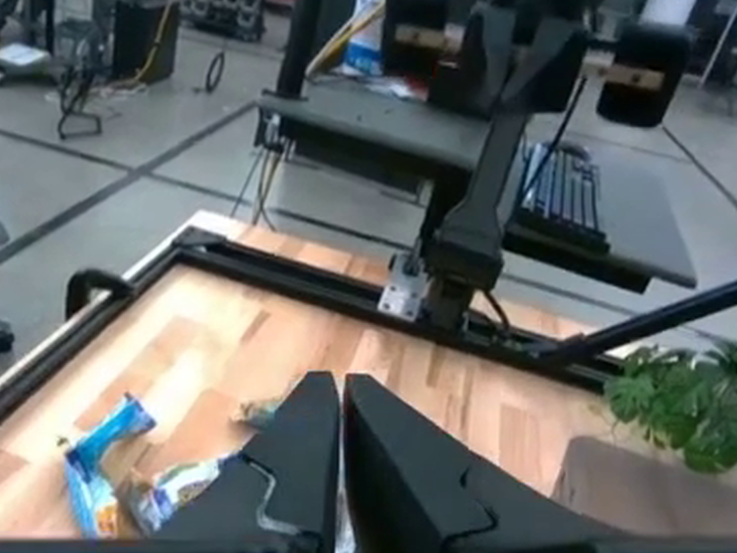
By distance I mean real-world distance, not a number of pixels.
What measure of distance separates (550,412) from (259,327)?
29.9 centimetres

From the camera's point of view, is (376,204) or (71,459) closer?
(71,459)

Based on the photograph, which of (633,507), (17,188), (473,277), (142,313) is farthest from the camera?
(17,188)

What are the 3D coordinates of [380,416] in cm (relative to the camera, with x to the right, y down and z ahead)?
(0.1, 1.9, 8.8)

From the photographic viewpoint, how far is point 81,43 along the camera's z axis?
3.429 m

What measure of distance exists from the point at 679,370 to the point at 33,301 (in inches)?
69.25

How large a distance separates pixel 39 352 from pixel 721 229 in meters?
3.244

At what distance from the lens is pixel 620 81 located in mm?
394

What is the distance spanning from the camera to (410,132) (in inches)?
45.35

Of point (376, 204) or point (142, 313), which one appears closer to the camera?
point (142, 313)

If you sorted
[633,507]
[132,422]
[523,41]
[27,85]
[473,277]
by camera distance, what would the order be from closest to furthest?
[523,41]
[132,422]
[633,507]
[473,277]
[27,85]

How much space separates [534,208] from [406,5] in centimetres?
64.7

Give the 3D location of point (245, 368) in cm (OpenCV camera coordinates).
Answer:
(-11.8, 8.7, 61.2)

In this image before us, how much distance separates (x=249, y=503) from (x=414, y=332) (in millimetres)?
662

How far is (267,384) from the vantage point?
23.67 inches

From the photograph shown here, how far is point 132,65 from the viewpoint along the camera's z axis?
3753mm

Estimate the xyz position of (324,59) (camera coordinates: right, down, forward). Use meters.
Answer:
(-0.097, -0.451, 1.365)

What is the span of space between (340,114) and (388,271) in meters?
0.446

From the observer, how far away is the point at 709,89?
4961 millimetres

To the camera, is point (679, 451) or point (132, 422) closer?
point (132, 422)

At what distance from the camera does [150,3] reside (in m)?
3.764

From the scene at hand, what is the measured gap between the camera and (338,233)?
265.4 centimetres

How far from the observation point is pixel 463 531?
60 millimetres
